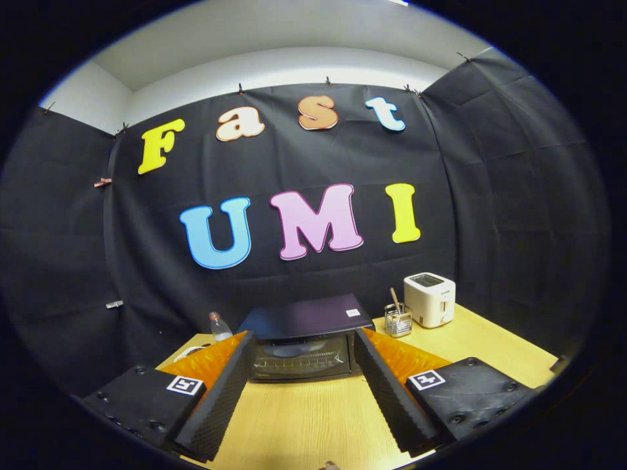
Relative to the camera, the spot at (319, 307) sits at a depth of 54.2 cm.
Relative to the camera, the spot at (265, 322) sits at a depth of 49.0 cm.
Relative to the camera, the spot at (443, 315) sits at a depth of 54.9 cm.
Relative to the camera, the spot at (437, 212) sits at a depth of 94.7 cm.
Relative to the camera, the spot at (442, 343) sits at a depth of 46.6 cm.
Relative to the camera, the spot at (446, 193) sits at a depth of 96.5 cm.
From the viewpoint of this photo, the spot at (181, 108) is 86.9 cm away.
